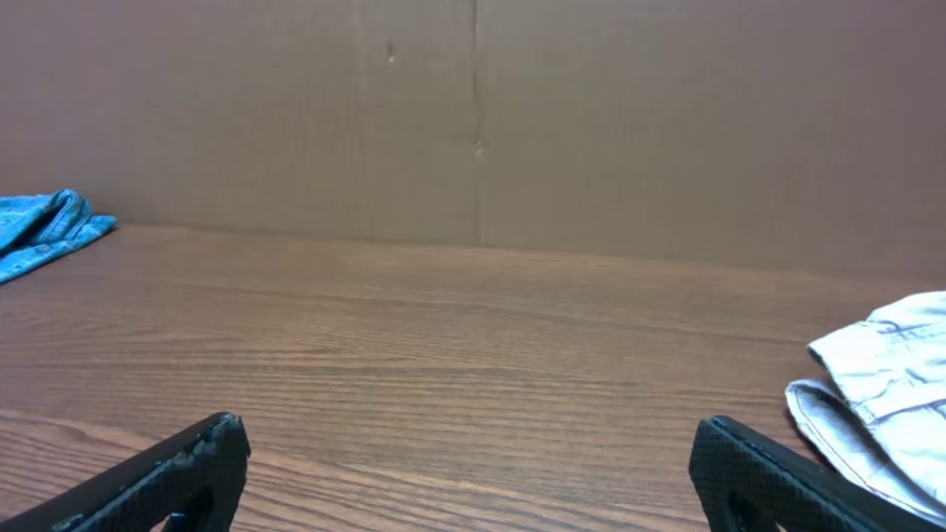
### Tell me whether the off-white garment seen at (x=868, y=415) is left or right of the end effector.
right

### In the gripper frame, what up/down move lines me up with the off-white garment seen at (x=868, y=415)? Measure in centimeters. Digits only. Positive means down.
13.8

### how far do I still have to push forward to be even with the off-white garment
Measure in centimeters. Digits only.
16.0

